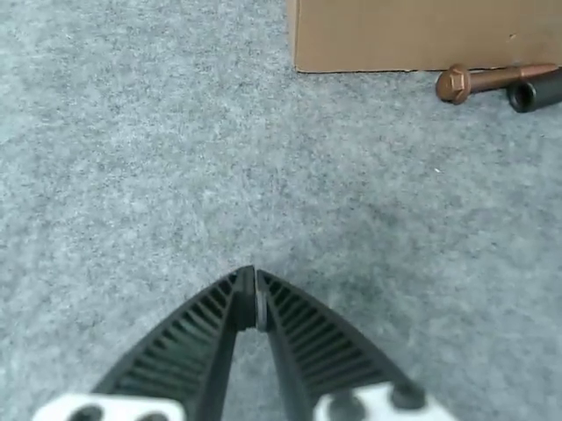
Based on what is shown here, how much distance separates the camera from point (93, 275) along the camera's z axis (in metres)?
0.18

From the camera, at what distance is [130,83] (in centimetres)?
23.1

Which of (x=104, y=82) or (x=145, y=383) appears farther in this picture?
(x=104, y=82)

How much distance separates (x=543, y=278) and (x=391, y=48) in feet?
0.46

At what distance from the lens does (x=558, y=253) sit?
0.606ft

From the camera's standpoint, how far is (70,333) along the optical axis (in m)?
0.16

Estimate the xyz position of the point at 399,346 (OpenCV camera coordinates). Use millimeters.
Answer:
(49, 56, 165)

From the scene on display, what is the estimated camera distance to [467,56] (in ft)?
0.75

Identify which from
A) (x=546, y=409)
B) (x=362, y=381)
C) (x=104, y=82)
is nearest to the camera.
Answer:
(x=362, y=381)

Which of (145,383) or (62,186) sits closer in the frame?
(145,383)

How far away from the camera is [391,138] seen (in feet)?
0.71

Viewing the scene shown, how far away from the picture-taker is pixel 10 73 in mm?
234

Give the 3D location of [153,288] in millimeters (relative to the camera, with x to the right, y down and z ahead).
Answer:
(-55, 34, 174)

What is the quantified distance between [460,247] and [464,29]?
0.391ft

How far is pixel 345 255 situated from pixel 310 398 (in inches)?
4.15

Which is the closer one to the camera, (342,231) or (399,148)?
(342,231)

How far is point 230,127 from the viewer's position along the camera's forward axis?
217 mm

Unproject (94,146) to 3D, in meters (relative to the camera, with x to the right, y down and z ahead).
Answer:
(-0.098, -0.034, 0.209)

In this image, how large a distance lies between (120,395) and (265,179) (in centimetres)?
13.6

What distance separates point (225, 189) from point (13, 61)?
0.528 ft

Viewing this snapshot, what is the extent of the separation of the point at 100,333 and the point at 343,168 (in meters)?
0.14

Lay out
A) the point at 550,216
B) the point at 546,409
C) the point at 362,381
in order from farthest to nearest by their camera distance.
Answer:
the point at 550,216 → the point at 546,409 → the point at 362,381

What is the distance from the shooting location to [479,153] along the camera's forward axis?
0.21 meters
